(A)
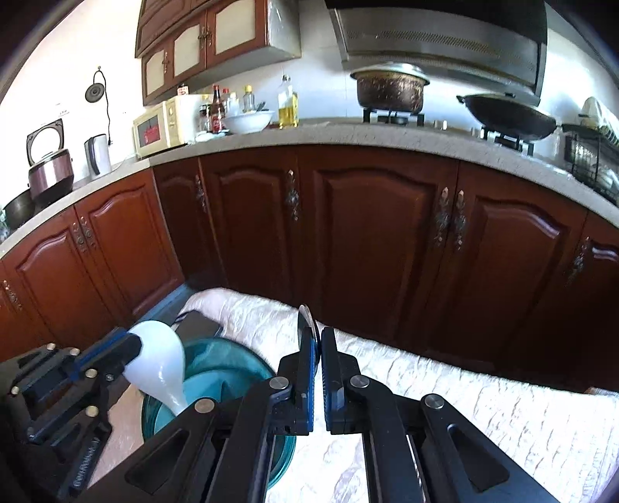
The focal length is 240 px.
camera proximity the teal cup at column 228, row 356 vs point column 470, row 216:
the teal cup at column 228, row 356
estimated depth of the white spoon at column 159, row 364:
5.3 in
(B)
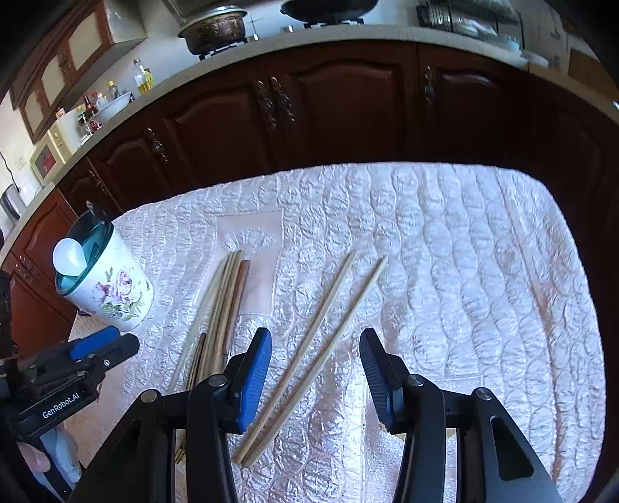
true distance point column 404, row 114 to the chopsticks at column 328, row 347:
25.5 in
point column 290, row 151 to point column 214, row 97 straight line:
11.3 in
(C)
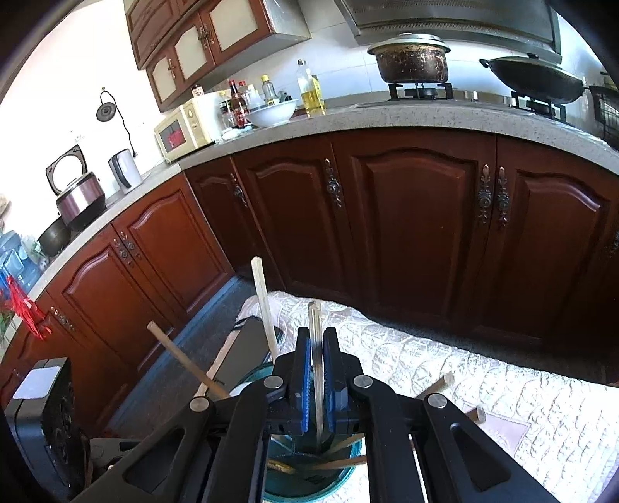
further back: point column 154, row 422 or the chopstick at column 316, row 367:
point column 154, row 422
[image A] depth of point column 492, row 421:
6.6 in
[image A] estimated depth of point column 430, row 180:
18.0 in
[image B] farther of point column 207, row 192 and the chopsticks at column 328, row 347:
point column 207, row 192
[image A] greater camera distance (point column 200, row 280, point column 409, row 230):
point column 200, row 280
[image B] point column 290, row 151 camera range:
25.4 in
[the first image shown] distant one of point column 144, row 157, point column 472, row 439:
point column 144, row 157
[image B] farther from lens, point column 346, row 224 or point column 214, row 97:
point column 214, row 97
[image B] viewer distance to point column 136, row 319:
10.1 in
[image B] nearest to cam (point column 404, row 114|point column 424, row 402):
point column 424, row 402
